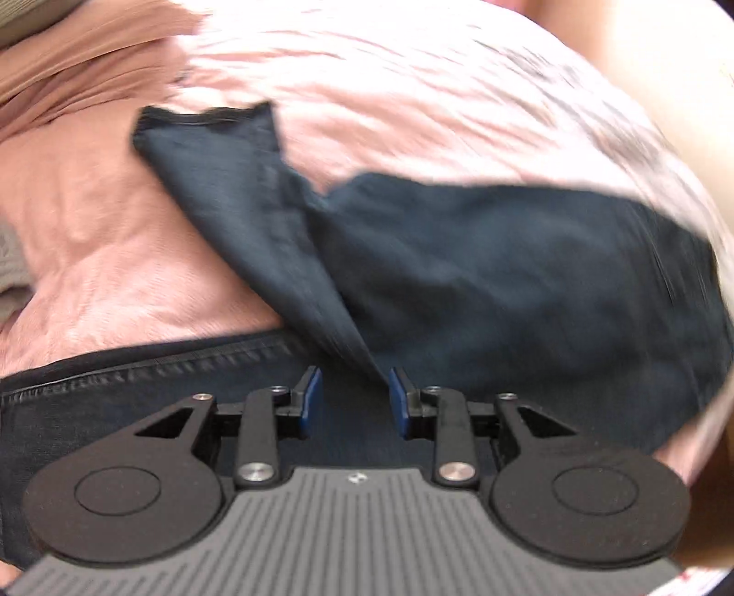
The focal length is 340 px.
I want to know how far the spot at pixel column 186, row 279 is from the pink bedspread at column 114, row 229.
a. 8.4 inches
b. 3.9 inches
b. 3.9 inches
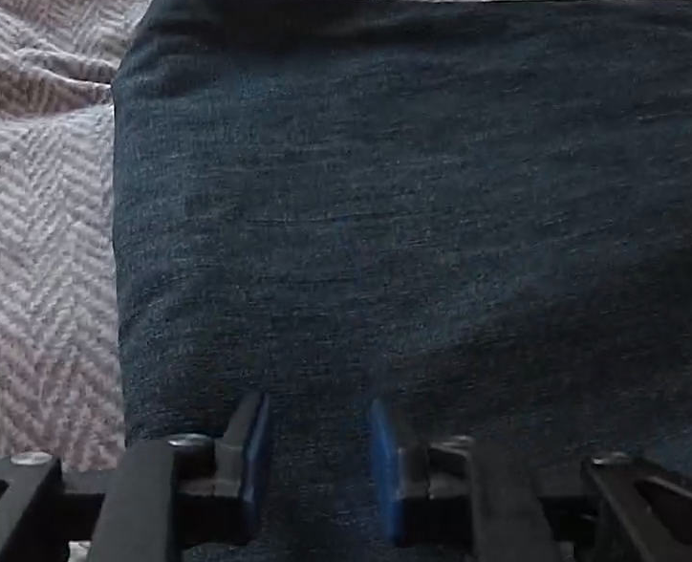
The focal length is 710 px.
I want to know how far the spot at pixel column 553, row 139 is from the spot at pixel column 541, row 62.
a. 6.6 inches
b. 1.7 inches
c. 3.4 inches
b. 1.7 inches
